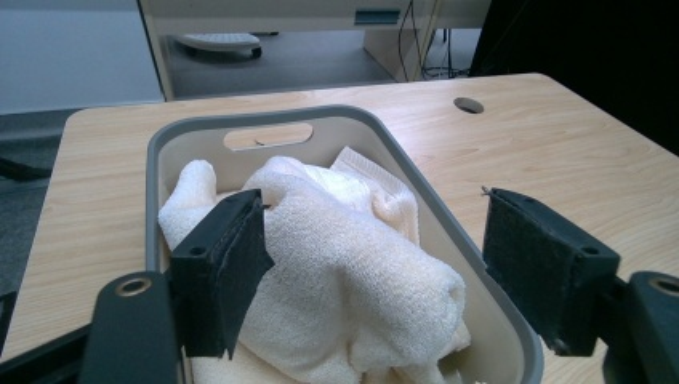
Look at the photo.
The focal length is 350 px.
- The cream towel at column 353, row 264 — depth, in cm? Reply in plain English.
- From the lens, the cream towel at column 353, row 264 is about 16.4 cm away.
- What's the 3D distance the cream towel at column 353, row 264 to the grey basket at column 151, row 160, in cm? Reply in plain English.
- The distance separating the cream towel at column 353, row 264 and the grey basket at column 151, row 160 is roughly 17.2 cm.
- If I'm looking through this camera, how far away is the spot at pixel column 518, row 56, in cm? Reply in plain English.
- The photo places the spot at pixel column 518, row 56 at a depth of 146.8 cm.
